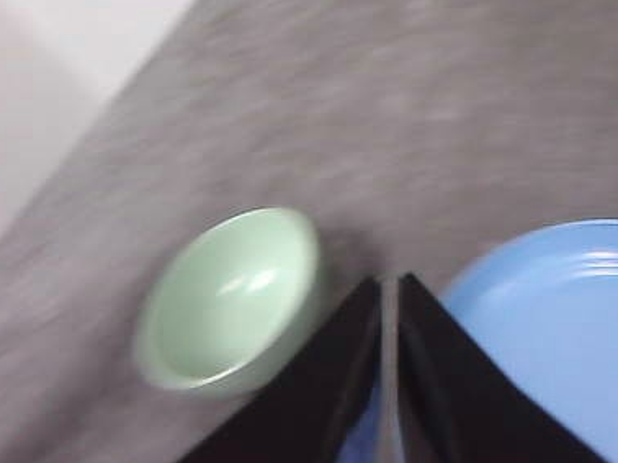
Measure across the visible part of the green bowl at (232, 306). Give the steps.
Physical size ≈ 14.1 cm
Edges: (157, 383), (313, 227)
Size in the image = sqrt((313 - 157)^2 + (383 - 227)^2) = 221 px
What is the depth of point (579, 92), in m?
0.542
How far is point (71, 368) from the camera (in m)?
0.608
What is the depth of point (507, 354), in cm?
41.8
